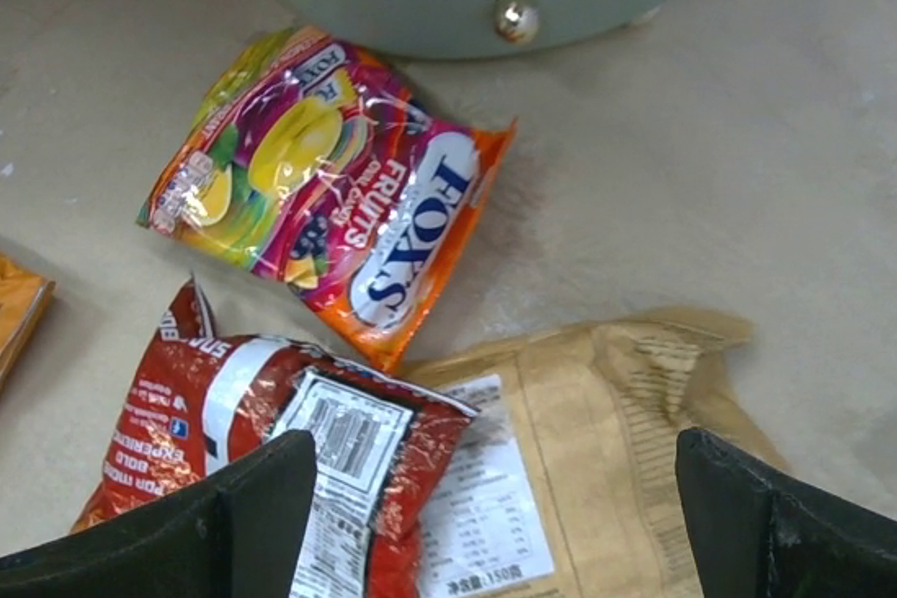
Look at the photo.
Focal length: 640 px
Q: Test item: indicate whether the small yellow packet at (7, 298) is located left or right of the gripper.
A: left
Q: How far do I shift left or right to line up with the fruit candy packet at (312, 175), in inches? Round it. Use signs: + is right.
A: -3
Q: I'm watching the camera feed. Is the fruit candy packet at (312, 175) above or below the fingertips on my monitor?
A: above
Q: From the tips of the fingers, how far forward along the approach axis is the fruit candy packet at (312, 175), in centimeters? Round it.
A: 18
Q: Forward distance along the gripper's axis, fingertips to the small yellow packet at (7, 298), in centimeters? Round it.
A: 13
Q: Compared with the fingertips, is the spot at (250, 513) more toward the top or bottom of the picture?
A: bottom
